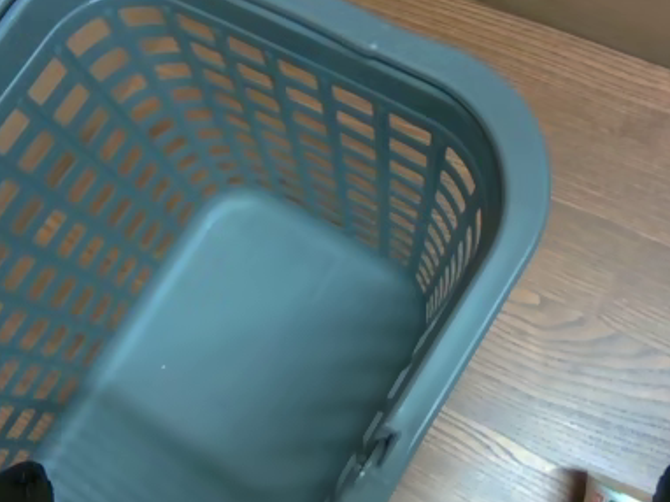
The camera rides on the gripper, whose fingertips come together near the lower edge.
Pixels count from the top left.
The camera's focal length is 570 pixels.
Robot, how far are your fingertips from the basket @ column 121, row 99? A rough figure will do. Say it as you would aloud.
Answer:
Fourteen inches
